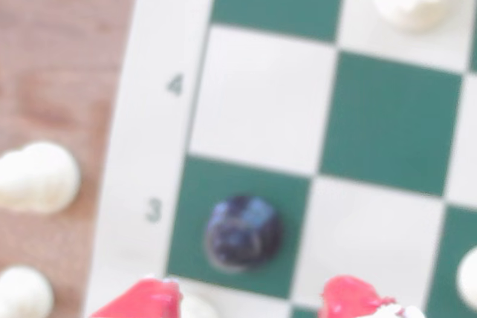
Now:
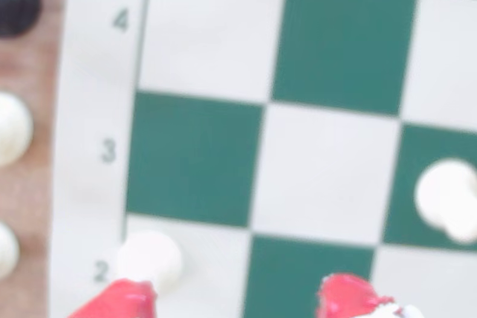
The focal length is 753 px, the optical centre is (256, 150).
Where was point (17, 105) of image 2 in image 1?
[66, 157]
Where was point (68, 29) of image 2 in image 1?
[122, 89]
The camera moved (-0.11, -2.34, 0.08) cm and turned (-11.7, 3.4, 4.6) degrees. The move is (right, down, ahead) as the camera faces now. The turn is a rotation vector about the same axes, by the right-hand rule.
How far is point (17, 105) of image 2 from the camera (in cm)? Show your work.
In image 1: (66, 157)
Lens distortion: too large to triangulate
Depth by eye ≈ 21.0 cm
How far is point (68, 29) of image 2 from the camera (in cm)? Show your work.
In image 1: (122, 89)
Lens distortion: too large to triangulate
Depth by eye ≈ 20.6 cm
